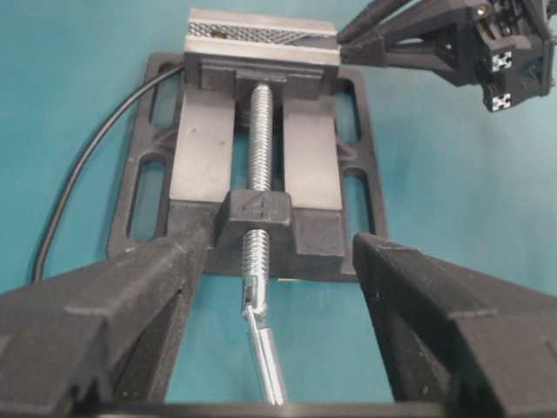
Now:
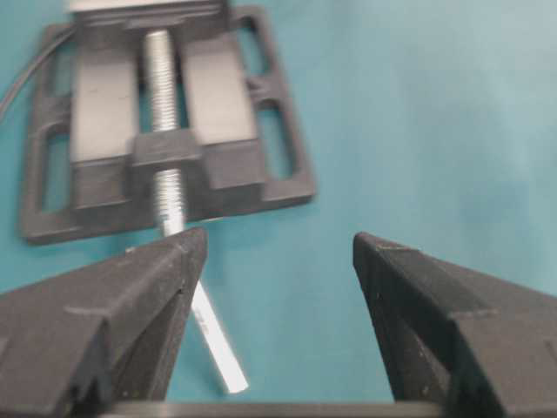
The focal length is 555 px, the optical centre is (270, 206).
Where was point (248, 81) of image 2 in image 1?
[339, 147]
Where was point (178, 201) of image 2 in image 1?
[264, 262]
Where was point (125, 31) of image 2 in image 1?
[234, 79]
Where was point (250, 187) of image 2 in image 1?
[329, 258]
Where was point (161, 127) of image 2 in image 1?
[258, 184]
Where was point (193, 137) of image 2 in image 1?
[285, 201]
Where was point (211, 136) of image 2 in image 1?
[300, 199]
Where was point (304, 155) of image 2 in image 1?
[382, 233]
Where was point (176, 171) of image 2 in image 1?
[266, 232]
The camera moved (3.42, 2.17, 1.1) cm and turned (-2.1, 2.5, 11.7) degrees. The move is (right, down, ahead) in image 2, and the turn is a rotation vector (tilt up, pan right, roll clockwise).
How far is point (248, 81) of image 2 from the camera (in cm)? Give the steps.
Match in image 1: (339, 147)
Lens distortion: small
With the camera's turn undone = (339, 147) rotated by (2.1, -2.5, -11.7) degrees = (300, 116)
Shift in x = 300 - 248 = 52 px
Pixels from centre = 300 - 270 = 30 px
Depth = (focal length * move right - pixels from centre * move ahead) / shift = (555 * 3.42 - 30 * 1.1) / 52 = (1898.1 - 33) / 52 = 1865.1 / 52 = 35.9 cm
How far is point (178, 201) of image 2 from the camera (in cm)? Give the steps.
Match in image 1: (264, 262)
Lens distortion: small
With the camera's turn undone = (264, 262) rotated by (2.1, -2.5, -11.7) degrees = (249, 244)
Shift in x = 249 - 178 = 71 px
Pixels from centre = 249 - 270 = -21 px
Depth = (focal length * move right - pixels from centre * move ahead) / shift = (555 * 3.42 - (-21) * 1.1) / 71 = (1898.1 - (-23.1)) / 71 = 1921.2 / 71 = 27.1 cm
